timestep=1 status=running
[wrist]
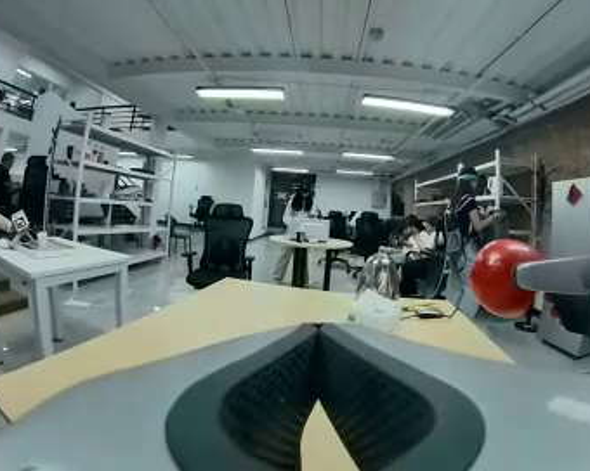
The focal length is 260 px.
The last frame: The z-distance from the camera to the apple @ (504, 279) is 0.20 meters.
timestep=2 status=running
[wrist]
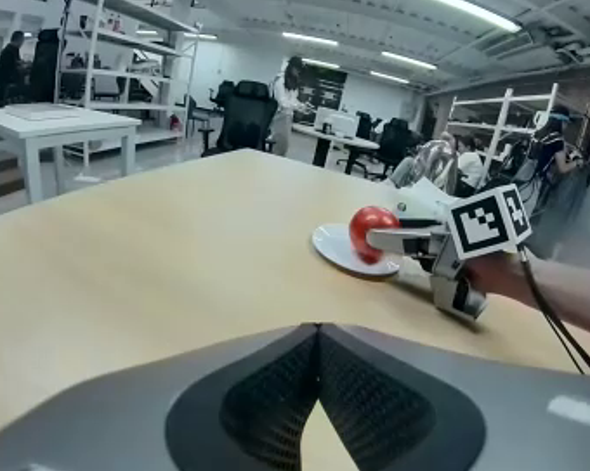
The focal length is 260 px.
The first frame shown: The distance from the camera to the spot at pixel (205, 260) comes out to 2.55 meters.
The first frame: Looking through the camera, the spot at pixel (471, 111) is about 2.99 meters away.
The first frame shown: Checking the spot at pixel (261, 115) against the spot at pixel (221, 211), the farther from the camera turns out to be the spot at pixel (261, 115).
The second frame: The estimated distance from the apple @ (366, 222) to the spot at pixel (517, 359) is 0.28 meters.
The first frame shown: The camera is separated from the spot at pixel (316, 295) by 1.08 meters.
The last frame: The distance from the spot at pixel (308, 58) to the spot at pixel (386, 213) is 5.49 meters.
